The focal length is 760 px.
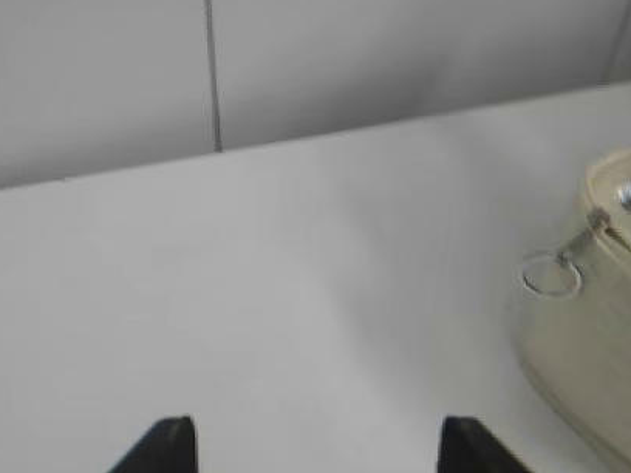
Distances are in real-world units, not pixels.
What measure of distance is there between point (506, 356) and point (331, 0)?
0.311 metres

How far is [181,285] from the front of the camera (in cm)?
50.6

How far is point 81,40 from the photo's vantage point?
55.1 centimetres

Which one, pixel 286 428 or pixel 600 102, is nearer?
pixel 286 428

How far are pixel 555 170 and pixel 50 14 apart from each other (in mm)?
392

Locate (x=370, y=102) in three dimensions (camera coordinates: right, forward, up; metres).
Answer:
(0.049, 0.687, 0.120)

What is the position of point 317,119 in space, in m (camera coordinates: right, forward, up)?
(0.002, 0.676, 0.103)

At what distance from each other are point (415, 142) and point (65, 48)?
278mm

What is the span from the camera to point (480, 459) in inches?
3.94

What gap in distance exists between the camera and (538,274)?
0.406m

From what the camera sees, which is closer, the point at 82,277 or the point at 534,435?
the point at 534,435

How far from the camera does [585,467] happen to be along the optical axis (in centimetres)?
41.2

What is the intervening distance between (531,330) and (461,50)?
33.7 centimetres

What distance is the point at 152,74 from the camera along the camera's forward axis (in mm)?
588

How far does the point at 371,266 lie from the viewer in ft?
1.714

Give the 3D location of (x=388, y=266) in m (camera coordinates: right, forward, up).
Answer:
(0.050, 0.523, -0.021)

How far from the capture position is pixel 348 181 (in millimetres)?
590

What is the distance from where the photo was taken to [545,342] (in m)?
0.421

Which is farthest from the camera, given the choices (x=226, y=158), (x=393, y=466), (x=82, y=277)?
(x=226, y=158)

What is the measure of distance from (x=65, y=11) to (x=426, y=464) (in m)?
0.383

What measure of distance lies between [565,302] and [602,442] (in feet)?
0.266

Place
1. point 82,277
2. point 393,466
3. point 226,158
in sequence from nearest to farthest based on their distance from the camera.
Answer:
point 393,466, point 82,277, point 226,158

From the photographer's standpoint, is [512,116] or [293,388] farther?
[512,116]
